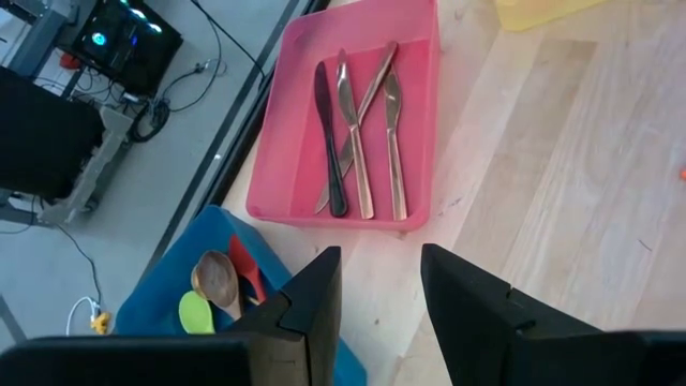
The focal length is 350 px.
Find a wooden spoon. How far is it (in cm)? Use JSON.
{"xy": [215, 275], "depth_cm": 40.0}
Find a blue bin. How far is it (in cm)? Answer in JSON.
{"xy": [148, 311], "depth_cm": 40.8}
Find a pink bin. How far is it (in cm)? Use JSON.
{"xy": [356, 27], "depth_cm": 41.7}
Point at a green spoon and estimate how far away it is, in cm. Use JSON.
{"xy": [194, 306], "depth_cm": 40.8}
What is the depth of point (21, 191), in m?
1.85
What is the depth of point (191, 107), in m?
1.97
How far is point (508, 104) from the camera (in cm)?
34.6
